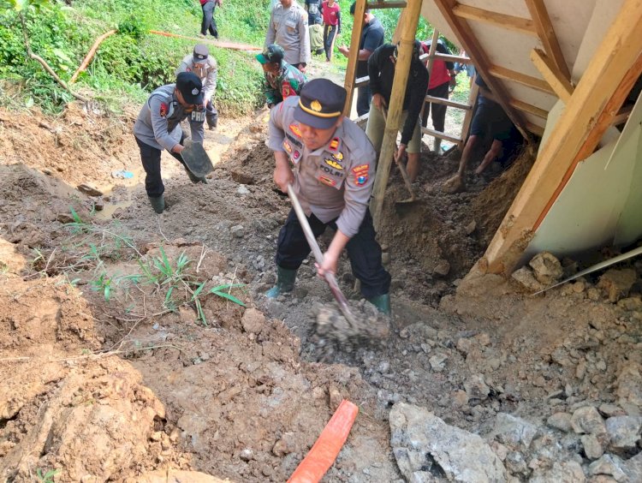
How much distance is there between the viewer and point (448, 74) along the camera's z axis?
6.25 meters

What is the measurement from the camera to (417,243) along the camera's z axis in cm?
466

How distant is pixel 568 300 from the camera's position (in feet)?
9.32

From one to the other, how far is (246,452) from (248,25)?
42.1 feet

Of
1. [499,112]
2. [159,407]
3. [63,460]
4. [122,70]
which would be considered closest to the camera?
[63,460]

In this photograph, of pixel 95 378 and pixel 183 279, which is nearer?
pixel 95 378

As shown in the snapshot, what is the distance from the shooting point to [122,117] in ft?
21.4

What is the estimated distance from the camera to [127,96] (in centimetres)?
686

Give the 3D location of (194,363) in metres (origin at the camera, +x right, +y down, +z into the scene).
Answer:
(-0.66, 0.64, 2.42)

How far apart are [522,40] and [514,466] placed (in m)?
2.65

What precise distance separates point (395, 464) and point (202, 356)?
1.11 meters

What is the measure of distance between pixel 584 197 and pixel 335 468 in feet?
6.94

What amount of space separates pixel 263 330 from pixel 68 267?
4.89 ft

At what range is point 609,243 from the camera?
316 centimetres

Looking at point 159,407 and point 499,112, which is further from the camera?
point 499,112

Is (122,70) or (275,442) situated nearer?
(275,442)

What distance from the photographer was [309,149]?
2.77 meters

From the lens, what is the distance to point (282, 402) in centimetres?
225

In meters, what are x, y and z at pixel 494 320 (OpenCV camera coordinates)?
(1.19, 0.54, 3.16)

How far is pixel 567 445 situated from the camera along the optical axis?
2059mm

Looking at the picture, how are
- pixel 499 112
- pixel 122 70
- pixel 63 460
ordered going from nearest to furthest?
pixel 63 460, pixel 499 112, pixel 122 70

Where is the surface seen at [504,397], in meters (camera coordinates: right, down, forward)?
(1.04, 0.88, 2.62)

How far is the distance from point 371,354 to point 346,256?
1539 millimetres
